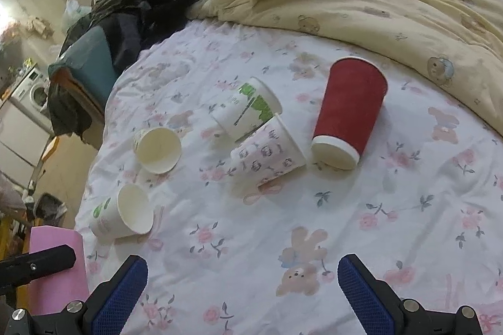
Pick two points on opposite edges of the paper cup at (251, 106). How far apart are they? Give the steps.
Physical span ≈ 8.2 cm
Edge pixels: (224, 130), (271, 90)
Span in the image = √((271 − 224)² + (130 − 90)²) = 62 px
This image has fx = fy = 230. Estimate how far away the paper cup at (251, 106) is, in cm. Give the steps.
Distance from the camera = focal length × physical span ÷ span in the image = 230 × 8.2 ÷ 62 = 30.4 cm
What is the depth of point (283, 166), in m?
0.253
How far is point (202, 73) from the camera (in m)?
0.461
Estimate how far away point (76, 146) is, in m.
1.602
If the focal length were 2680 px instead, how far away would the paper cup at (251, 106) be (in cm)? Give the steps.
Distance from the camera = focal length × physical span ÷ span in the image = 2680 × 8.2 ÷ 62 = 354.5 cm
